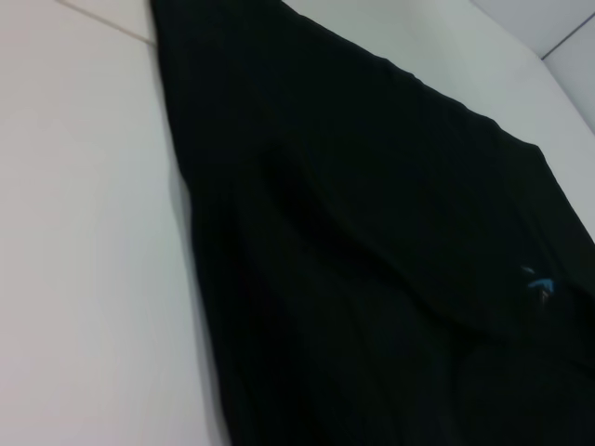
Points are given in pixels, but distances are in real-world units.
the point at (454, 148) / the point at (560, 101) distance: 599mm
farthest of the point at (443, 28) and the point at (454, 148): the point at (443, 28)
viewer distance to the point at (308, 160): 323mm
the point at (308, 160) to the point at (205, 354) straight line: 143mm
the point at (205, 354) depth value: 219mm
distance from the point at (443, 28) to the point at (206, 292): 658mm
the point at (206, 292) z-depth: 235mm
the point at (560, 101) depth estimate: 995mm
